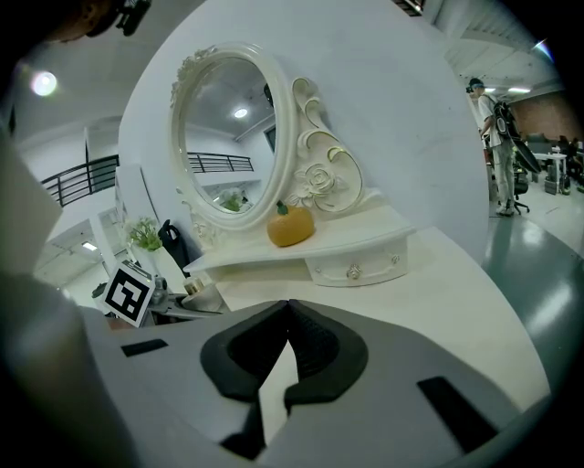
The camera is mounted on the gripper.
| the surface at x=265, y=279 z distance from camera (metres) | 0.366 |
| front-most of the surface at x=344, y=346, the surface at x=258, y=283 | surface at x=344, y=346 |
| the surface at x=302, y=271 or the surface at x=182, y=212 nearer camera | surface at x=302, y=271 |
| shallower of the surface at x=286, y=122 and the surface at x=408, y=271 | surface at x=408, y=271 |
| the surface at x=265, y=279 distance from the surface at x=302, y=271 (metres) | 0.110 |
